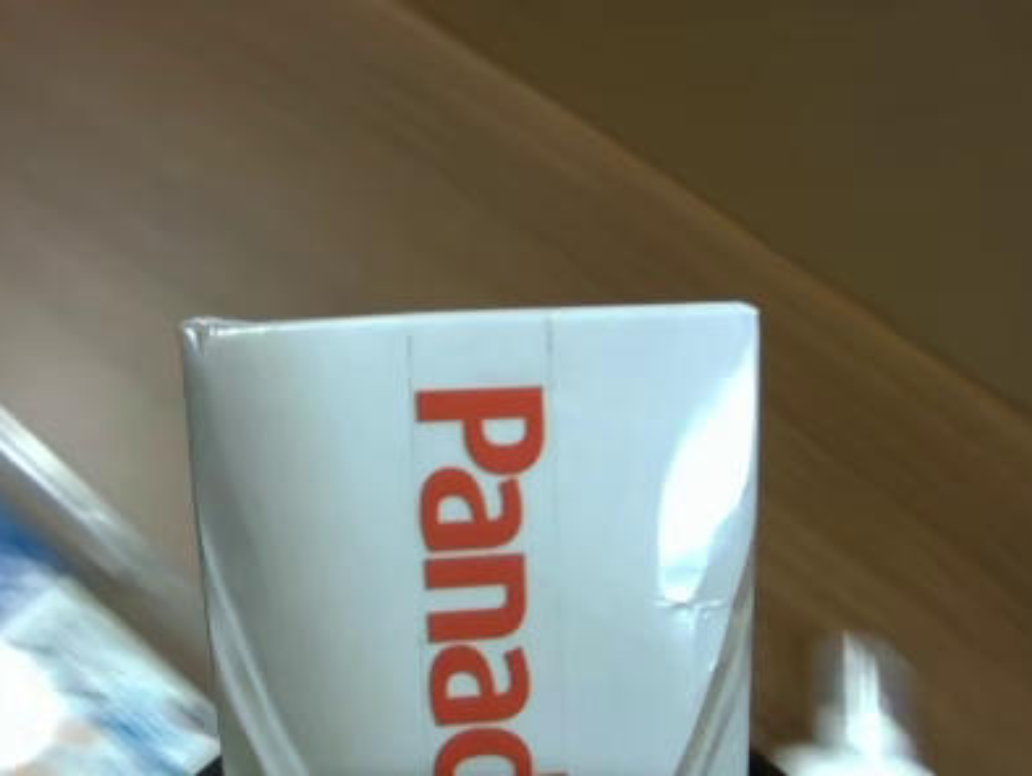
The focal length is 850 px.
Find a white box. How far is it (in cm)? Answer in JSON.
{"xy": [475, 470], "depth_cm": 6.9}
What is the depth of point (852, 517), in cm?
38.8
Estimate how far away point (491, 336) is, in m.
0.069
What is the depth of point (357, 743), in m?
0.070
